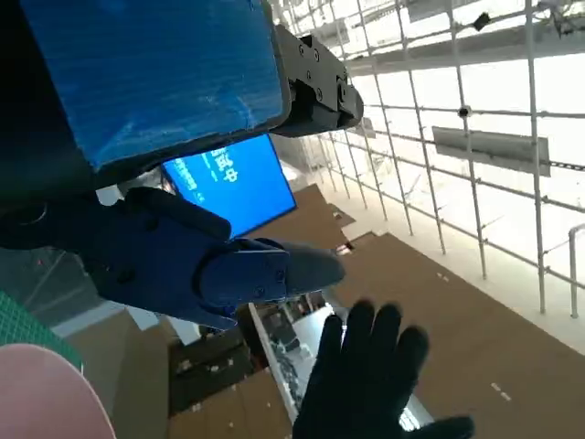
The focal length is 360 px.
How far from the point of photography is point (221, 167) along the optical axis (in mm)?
1114

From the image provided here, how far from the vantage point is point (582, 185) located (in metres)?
2.248

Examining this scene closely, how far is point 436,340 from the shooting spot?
2.394m

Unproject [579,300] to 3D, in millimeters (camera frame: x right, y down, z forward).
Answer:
(2043, 559, 2520)

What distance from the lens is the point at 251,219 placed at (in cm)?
120.5

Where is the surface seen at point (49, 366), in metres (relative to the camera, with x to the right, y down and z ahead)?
(-0.200, 0.120, 0.294)

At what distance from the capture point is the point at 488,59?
2.432 m

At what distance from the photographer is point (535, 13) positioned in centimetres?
204.8

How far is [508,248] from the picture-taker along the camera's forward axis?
3038 mm

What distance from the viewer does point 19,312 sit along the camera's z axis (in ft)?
1.432

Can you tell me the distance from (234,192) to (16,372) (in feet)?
2.964

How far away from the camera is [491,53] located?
2.403 meters

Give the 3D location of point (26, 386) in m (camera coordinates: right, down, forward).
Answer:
(-0.210, 0.131, 0.282)
